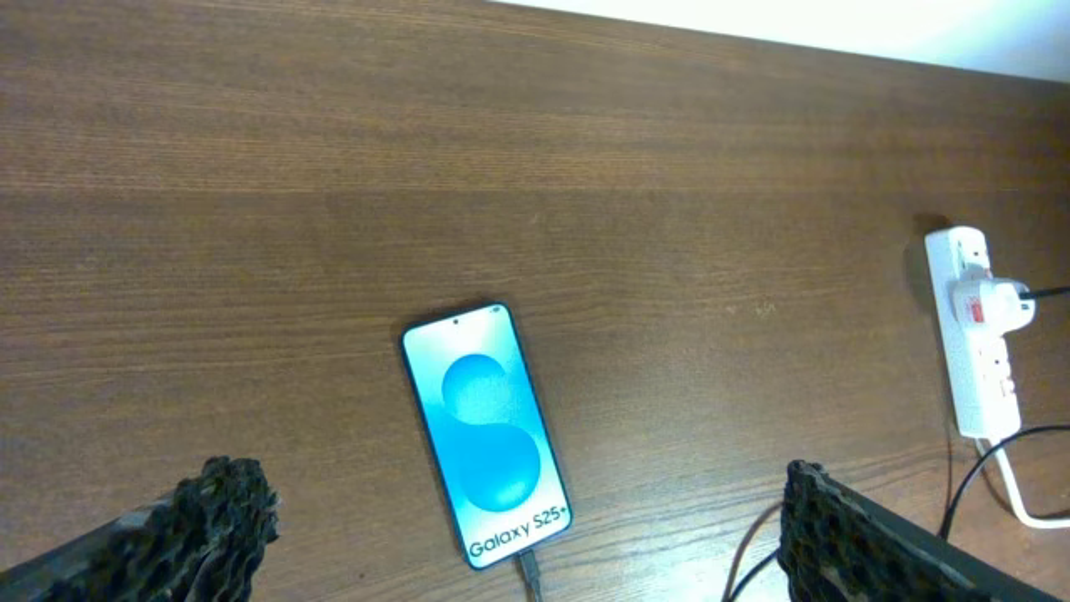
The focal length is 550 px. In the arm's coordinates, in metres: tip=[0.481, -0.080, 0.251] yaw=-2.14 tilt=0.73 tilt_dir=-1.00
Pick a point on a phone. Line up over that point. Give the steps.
Phone: at (477, 402)
Spot straight below the gripper: (384, 431)
Error right in the picture ≈ 0.056 m
Error up in the picture ≈ 0.019 m
Picture right, in the arm's axes = (cos(yaw), sin(yaw)) = (cos(-2.14), sin(-2.14)) = (-0.539, -0.842)
Picture up, in the arm's axes = (-sin(yaw), cos(yaw)) = (0.842, -0.539)
Move = error right × picture right + error up × picture up = 0.056 × (-0.539, -0.842) + 0.019 × (0.842, -0.539) = (-0.014, -0.057) m
New position = tip + move = (0.481, -0.080) + (-0.014, -0.057) = (0.467, -0.137) m
Length of the move = √((-0.014)² + (-0.057)²) = 0.059 m
Lined up to begin with (within 0.02 m)? 0.059 ≥ 0.02, so no
